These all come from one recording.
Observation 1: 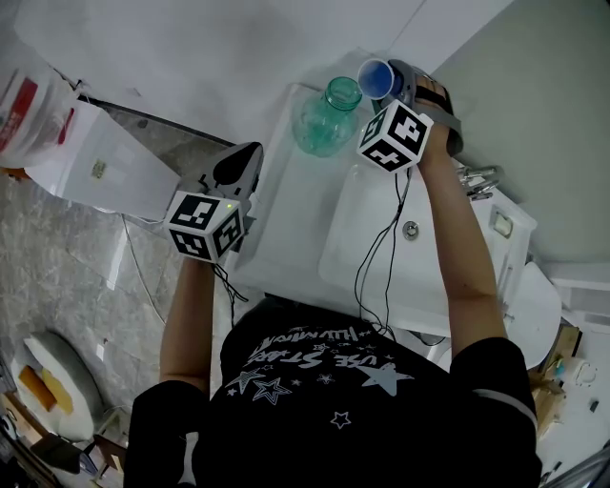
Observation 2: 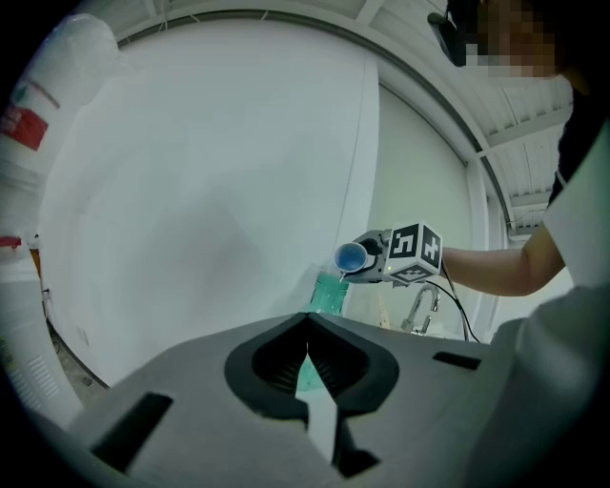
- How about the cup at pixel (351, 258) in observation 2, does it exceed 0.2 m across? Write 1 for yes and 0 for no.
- 0
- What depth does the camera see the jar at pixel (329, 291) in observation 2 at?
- 0.252 m.
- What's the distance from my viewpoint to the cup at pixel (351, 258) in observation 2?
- 0.316 m.
